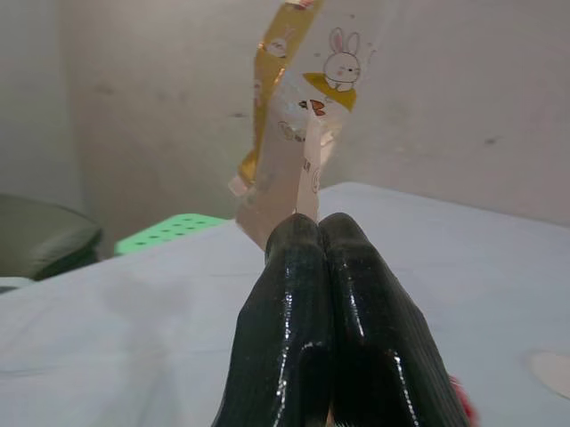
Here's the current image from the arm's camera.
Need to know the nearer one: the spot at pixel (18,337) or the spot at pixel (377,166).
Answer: The spot at pixel (18,337), I think.
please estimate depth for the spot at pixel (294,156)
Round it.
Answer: It's about 16 cm away.
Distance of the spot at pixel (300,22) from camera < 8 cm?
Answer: no
